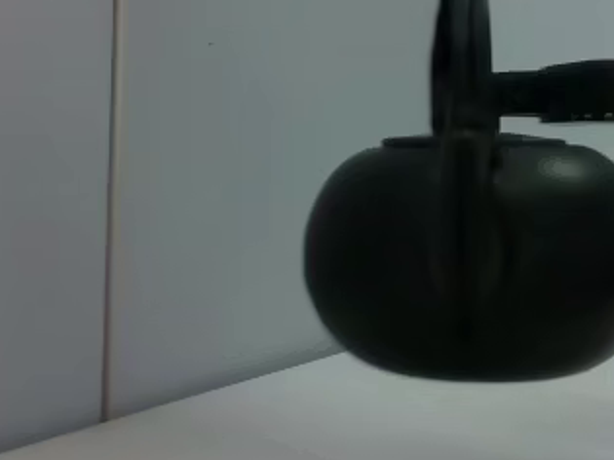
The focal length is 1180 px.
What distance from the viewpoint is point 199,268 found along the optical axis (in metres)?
0.72

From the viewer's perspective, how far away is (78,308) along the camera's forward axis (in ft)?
2.12

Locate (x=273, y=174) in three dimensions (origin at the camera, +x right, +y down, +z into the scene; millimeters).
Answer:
(-22, -36, 768)

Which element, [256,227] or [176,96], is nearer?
[176,96]

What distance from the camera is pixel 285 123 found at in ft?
2.53

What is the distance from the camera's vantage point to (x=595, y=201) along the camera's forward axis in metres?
0.40

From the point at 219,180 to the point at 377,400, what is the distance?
16.4 centimetres

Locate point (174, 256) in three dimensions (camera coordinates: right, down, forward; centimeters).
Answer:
(-7.8, 1.5, 70.1)

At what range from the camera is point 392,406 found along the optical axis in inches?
28.00

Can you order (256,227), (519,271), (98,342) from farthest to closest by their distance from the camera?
(256,227)
(98,342)
(519,271)

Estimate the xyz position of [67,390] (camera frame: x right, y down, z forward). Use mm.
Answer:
(-128, 85, 646)

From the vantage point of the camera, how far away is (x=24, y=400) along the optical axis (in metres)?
0.62

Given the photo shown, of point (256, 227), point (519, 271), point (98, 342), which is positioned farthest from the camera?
point (256, 227)

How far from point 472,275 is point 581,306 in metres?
0.04

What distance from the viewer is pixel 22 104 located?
0.60m

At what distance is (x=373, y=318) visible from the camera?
40.9cm

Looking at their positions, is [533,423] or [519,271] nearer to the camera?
[519,271]

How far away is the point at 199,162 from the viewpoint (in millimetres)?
709

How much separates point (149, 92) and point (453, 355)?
32.2 cm

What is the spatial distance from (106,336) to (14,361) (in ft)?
0.20

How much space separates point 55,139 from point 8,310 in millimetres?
90

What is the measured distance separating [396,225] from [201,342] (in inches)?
13.61

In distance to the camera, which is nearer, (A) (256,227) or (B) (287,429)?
(B) (287,429)
